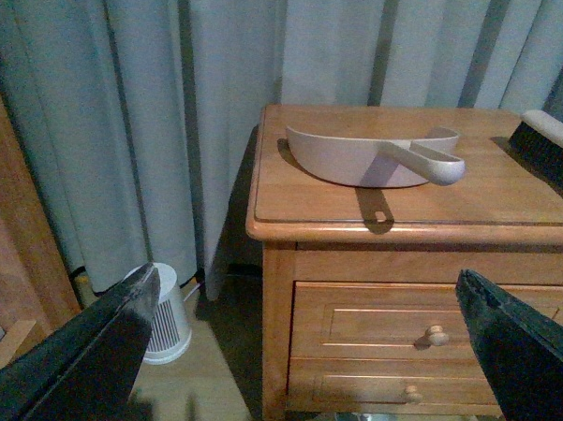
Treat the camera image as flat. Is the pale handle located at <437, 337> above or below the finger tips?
In the camera image, the pale handle located at <437, 337> is below the finger tips.
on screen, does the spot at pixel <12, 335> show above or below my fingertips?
In the photo, the spot at pixel <12, 335> is below the fingertips.
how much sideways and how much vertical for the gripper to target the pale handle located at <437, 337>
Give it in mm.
200 mm to the right and 317 mm down, then it's aligned.
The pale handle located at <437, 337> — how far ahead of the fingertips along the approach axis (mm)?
245 mm in the pointing direction.
